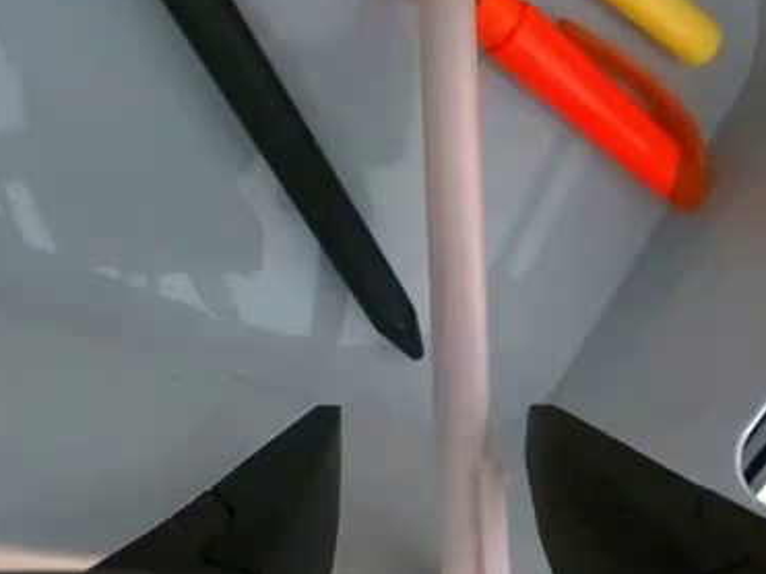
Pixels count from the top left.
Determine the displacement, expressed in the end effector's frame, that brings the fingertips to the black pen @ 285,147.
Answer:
Measured from the fingertips in the tool frame, the black pen @ 285,147 lies 2.8 centimetres to the left, 4.2 centimetres up and 3.0 centimetres forward.
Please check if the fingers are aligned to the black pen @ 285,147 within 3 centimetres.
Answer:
nope
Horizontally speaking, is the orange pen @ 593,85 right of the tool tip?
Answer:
yep
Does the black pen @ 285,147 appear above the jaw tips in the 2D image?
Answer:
Yep.
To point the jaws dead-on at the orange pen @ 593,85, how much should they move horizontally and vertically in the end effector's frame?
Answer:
It's 3.1 centimetres to the right and 5.2 centimetres up.
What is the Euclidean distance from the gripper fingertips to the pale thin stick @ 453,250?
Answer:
It measures 3.0 centimetres.
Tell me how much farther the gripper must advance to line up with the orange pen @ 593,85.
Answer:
Around 4.4 centimetres to go.
